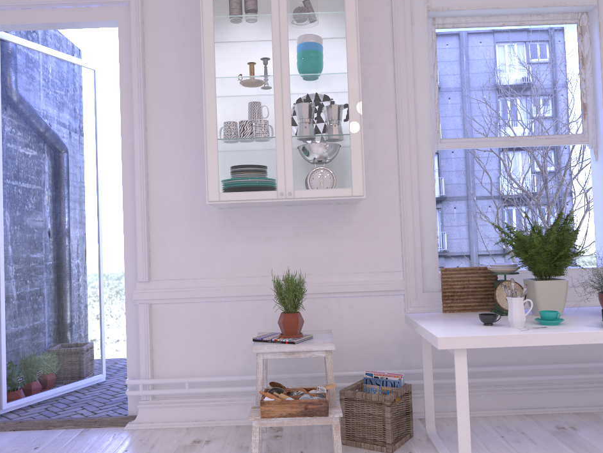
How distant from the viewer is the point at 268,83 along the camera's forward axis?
2932mm

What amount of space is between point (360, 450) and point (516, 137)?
2.05 m

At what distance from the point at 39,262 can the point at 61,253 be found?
7.6 inches

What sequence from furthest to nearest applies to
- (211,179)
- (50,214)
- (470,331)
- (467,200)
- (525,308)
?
1. (467,200)
2. (50,214)
3. (525,308)
4. (211,179)
5. (470,331)

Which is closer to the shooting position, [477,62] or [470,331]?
[470,331]

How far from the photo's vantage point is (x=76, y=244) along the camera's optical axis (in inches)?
162

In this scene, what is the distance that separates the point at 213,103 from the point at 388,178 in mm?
1099

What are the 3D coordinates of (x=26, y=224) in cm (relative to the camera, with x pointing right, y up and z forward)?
(-182, 1, 375)

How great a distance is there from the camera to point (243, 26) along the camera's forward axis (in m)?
2.94

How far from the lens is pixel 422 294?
3.30 m

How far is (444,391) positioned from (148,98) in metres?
2.42

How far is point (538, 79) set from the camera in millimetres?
3480

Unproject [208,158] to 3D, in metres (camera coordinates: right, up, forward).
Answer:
(-0.48, 0.35, 2.92)

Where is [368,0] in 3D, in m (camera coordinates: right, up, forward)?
(0.40, 1.33, 3.34)

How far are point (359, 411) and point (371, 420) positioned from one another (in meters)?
0.07

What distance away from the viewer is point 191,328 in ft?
10.8

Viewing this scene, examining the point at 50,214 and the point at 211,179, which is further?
the point at 50,214

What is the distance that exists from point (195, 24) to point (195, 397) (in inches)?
85.8

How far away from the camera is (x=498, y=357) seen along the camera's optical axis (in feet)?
10.8

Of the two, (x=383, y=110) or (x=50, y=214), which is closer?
(x=383, y=110)

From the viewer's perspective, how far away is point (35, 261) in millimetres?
3797

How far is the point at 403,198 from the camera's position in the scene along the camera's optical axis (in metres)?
3.30

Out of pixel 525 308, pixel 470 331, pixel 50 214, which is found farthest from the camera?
pixel 50 214
